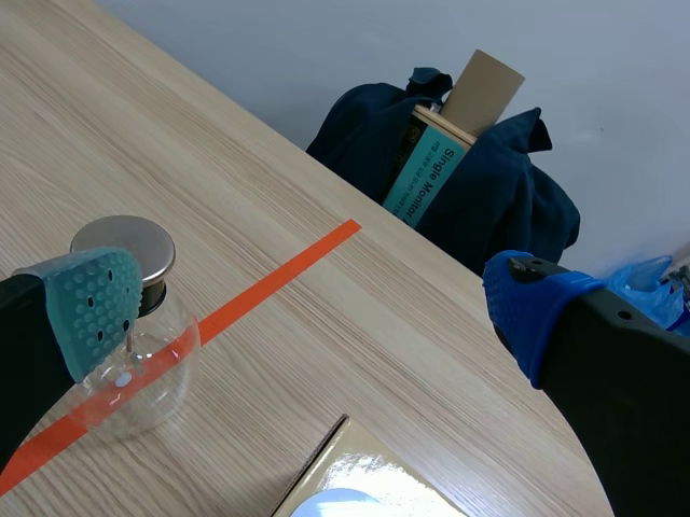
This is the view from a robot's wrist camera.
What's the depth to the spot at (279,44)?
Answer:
906 millimetres
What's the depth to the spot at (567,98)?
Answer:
1101 millimetres
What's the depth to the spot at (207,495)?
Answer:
290 millimetres
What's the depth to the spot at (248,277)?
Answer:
430 millimetres
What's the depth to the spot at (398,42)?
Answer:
934 millimetres
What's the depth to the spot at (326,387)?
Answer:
372 millimetres
